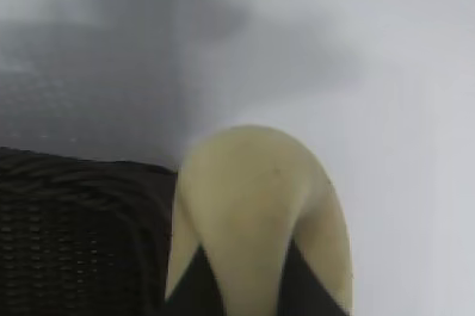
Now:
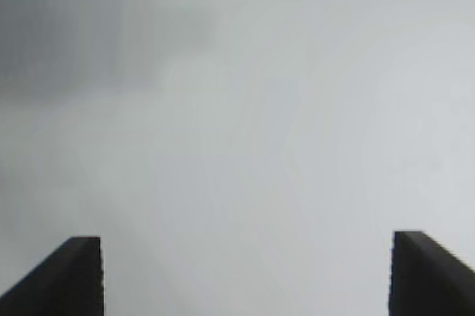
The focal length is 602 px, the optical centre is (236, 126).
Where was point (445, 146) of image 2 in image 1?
out of view
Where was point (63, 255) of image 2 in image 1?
on the gripper
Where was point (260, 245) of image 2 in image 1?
out of view
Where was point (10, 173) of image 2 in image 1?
out of view
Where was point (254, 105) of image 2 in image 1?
out of view
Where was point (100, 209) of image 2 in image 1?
out of view
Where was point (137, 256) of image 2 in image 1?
out of view
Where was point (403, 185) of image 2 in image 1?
out of view
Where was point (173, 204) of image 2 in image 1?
out of view
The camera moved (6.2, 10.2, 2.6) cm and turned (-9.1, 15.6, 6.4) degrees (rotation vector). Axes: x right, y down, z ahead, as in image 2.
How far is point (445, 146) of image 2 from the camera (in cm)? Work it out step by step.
Match in image 1: out of view, so can't triangulate
Depth ≈ 30.2 cm
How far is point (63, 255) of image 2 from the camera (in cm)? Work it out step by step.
Match in image 1: it moves with the camera, so can't triangulate
Depth ≈ 10.6 cm
